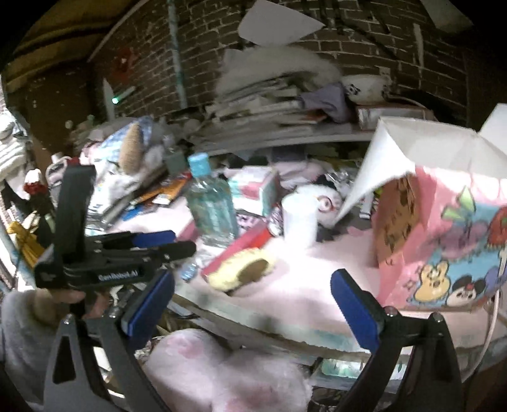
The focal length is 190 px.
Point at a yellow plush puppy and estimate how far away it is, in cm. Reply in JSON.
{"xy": [241, 269], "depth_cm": 17.1}
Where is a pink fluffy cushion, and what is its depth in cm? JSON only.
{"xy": [228, 374], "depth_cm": 22.6}
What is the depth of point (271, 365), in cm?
22.9
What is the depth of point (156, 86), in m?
0.793
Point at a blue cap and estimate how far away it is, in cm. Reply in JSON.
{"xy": [199, 166], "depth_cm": 18.4}
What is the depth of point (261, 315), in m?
0.160
